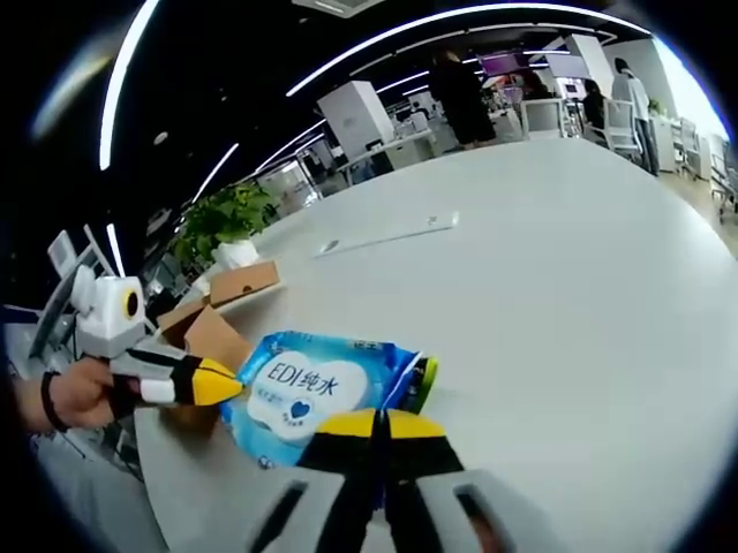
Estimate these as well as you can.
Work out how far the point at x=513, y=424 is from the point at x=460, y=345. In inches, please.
3.0 in
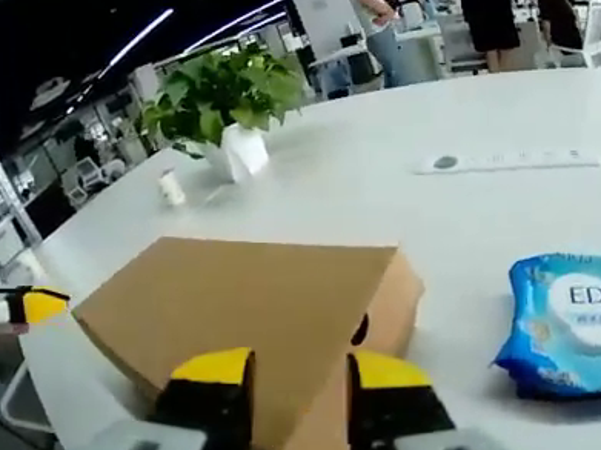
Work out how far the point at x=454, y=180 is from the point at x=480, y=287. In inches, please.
8.0 in
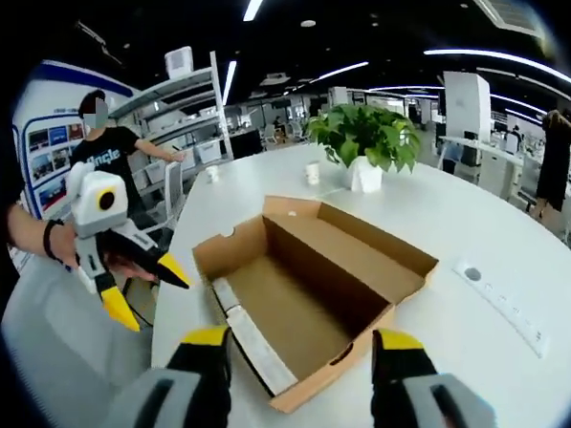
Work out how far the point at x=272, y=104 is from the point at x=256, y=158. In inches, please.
195.7 in
